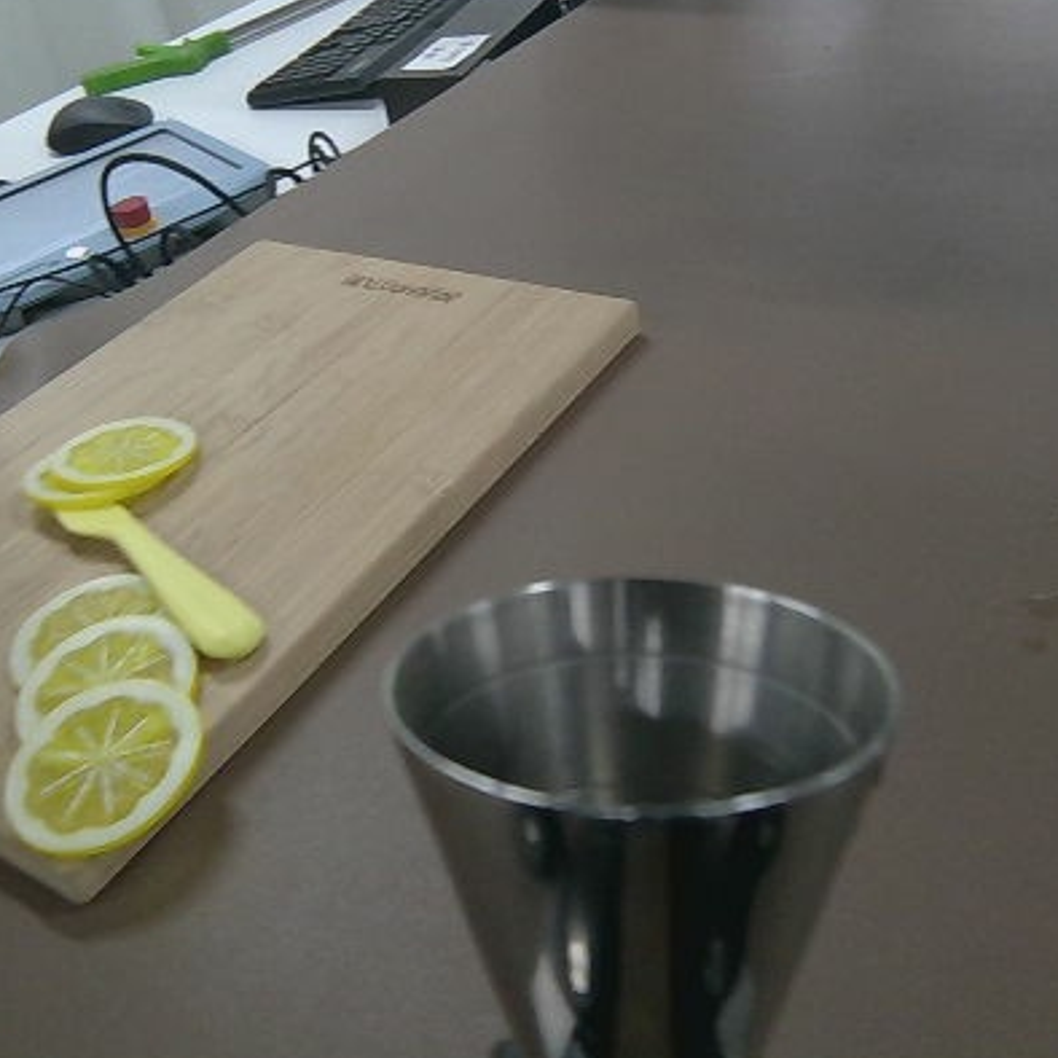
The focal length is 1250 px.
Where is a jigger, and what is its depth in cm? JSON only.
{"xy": [645, 755], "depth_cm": 14.6}
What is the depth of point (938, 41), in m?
0.81
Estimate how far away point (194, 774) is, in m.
0.37
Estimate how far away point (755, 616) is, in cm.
14.0
